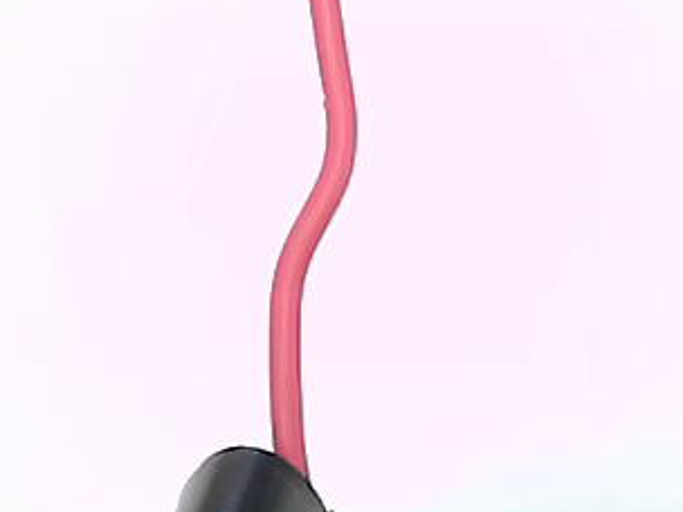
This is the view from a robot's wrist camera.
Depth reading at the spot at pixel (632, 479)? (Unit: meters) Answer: 0.237 m
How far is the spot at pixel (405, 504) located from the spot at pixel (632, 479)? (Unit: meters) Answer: 0.036 m
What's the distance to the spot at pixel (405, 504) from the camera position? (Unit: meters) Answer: 0.239 m
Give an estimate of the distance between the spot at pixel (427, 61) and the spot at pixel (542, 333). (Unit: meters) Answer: 0.053 m
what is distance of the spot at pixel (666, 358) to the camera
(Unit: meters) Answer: 0.244 m
